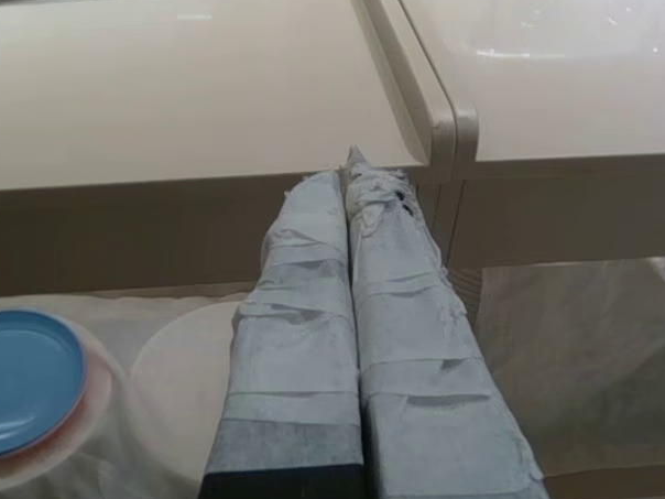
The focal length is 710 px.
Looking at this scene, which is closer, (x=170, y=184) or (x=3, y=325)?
(x=170, y=184)

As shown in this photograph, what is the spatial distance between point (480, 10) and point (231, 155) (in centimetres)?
29.4

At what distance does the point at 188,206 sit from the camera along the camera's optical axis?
438 millimetres

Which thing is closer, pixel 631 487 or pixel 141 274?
pixel 141 274

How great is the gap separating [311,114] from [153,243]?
0.138m

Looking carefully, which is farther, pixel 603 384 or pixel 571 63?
pixel 603 384

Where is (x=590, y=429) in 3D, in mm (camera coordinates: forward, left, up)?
(860, -302, -212)

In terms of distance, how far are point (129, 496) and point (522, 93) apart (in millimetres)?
566

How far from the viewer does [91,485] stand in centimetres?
74.5

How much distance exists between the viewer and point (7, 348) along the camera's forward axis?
2.709 ft

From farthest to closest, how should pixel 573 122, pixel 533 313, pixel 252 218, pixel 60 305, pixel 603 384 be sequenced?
pixel 60 305, pixel 603 384, pixel 533 313, pixel 573 122, pixel 252 218

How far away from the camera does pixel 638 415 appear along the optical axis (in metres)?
0.861

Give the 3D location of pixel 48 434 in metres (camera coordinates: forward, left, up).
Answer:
(0.749, 0.309, -0.201)

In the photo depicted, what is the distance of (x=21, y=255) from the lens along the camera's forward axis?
1.467 feet

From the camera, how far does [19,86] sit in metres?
0.491

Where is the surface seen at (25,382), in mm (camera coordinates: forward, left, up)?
(799, 358, -155)

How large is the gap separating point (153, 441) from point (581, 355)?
47.7 centimetres

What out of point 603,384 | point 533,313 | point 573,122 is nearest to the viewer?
point 573,122

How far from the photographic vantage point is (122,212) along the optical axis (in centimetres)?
43.3

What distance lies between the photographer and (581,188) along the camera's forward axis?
0.478 metres

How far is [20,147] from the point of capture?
439 mm

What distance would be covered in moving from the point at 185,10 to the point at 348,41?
0.146 metres

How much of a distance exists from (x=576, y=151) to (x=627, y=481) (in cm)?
54.3
